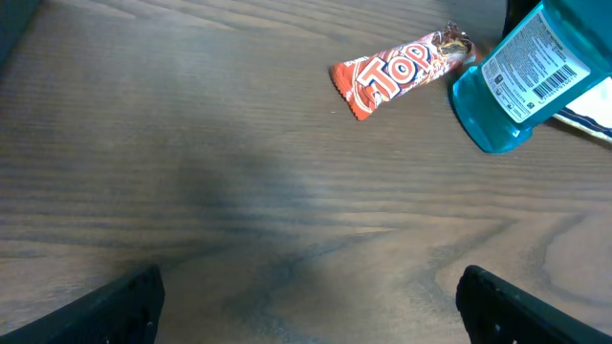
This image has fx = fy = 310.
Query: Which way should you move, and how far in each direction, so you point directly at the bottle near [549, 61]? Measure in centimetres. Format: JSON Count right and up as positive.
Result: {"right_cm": 16.3, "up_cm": 4.8}
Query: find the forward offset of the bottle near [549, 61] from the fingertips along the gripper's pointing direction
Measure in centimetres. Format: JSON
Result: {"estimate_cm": 14.8}
